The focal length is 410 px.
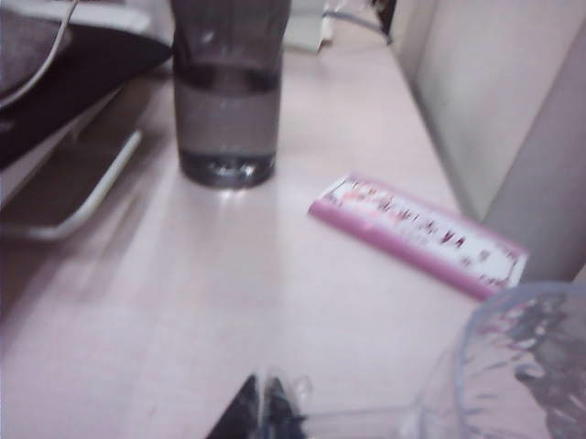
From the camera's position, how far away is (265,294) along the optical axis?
21.7cm

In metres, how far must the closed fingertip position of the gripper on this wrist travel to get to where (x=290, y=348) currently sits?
0.10

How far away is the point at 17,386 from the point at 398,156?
0.29 m

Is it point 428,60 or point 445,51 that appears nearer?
point 445,51

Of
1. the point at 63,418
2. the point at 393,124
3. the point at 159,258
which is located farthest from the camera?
the point at 393,124

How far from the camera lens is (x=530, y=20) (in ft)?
0.97

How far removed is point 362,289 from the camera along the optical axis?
228mm

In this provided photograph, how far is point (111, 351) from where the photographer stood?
18.3 centimetres

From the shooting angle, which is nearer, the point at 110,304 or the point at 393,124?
the point at 110,304

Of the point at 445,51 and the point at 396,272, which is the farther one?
the point at 445,51

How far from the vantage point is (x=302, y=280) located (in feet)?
0.75

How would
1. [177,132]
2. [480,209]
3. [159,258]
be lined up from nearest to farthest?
[159,258] → [177,132] → [480,209]

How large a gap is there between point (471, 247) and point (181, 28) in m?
0.21

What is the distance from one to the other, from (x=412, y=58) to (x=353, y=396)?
1.706ft

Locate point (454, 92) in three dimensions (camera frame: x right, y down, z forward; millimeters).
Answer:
(158, -131, 428)

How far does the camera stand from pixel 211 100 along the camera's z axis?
9.80 inches

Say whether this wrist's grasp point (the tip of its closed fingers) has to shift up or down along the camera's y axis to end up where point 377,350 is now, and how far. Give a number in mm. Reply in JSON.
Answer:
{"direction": "down", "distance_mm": 24}

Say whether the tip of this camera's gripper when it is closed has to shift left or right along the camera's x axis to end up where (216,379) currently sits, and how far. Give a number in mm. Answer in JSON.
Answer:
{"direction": "left", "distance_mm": 27}

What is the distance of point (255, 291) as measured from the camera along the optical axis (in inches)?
8.58

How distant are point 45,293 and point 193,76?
140mm

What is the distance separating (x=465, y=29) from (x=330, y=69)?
0.15 m

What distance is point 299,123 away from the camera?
1.240 feet

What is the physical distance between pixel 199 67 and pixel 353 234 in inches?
5.30

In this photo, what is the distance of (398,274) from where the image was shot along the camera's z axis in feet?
0.79

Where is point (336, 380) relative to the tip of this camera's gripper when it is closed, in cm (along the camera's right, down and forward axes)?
(2.5, 3.3, 8.9)

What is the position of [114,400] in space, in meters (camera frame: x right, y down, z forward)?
(-0.074, 0.071, 0.166)

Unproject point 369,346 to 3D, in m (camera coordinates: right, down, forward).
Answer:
(0.033, 0.060, 0.200)
